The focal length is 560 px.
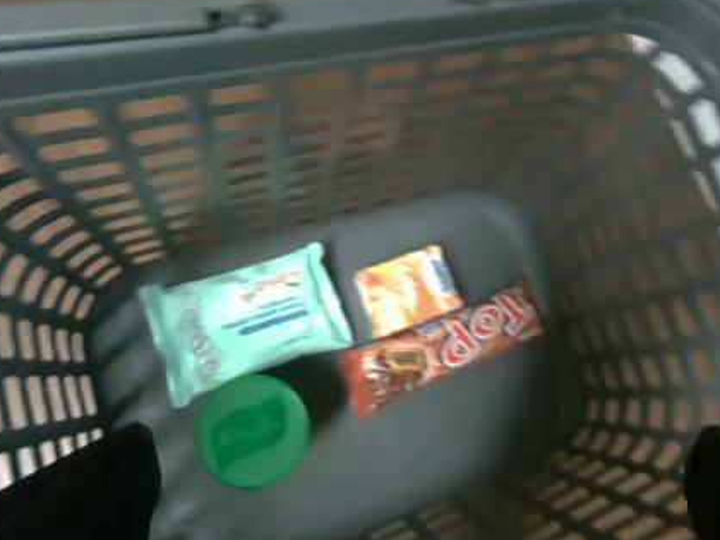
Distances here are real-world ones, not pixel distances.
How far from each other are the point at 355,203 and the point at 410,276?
0.070m

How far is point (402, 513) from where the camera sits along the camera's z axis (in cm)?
41.0

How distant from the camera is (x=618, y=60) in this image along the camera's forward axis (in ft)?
0.988

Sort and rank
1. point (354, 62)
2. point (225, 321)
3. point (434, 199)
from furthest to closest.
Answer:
point (434, 199) → point (225, 321) → point (354, 62)

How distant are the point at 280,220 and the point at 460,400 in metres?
0.198

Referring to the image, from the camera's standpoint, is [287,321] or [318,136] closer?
[318,136]

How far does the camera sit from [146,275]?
0.421 m

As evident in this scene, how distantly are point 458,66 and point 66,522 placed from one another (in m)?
0.251

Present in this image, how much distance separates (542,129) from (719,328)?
0.171 metres

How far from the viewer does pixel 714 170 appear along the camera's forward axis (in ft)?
0.936

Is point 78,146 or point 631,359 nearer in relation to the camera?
point 78,146

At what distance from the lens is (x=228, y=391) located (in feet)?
1.115

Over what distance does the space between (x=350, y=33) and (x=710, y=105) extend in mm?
198

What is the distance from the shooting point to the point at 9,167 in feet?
0.818

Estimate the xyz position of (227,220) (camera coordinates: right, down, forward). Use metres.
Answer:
(-0.088, -0.034, 0.384)

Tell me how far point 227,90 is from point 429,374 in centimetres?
27.1

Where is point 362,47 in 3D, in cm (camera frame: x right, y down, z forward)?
(0.1, -9.4, 23.4)

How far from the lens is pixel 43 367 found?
331 mm

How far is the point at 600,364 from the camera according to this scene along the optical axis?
16.82 inches

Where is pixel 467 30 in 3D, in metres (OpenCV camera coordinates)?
(0.048, -0.108, 0.244)

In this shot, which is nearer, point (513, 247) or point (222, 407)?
point (222, 407)

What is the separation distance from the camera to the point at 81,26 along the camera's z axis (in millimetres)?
189

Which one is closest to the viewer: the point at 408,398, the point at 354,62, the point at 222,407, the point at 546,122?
the point at 354,62
